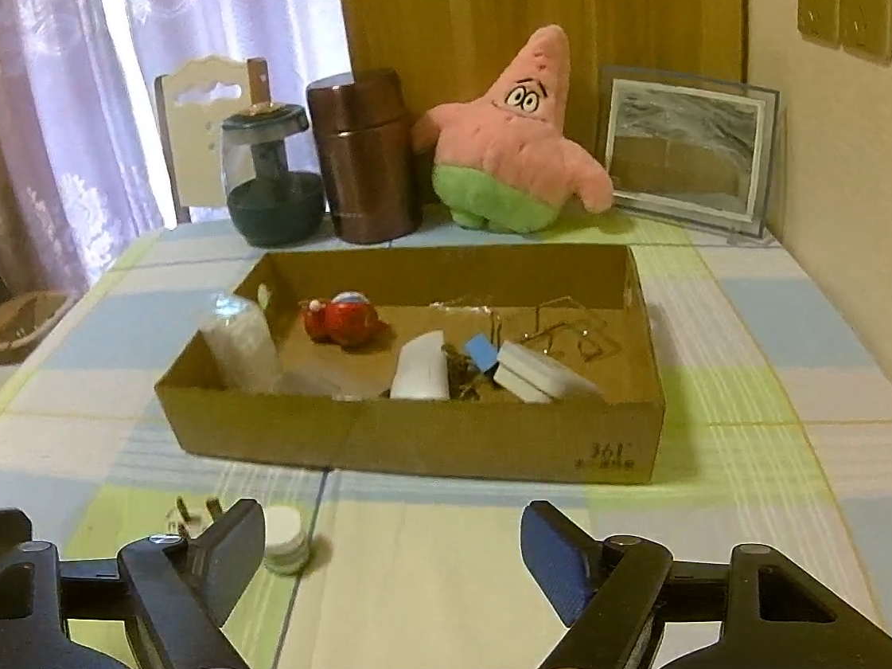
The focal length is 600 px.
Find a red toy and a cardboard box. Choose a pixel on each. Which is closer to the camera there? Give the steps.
Red toy: at (348, 322), depth: about 48.8 cm
Cardboard box: at (494, 437), depth: about 34.6 cm
Depths: 34.6 < 48.8
Answer: cardboard box
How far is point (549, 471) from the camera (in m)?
0.35
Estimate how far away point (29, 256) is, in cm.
186.2
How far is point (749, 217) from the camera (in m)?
0.56
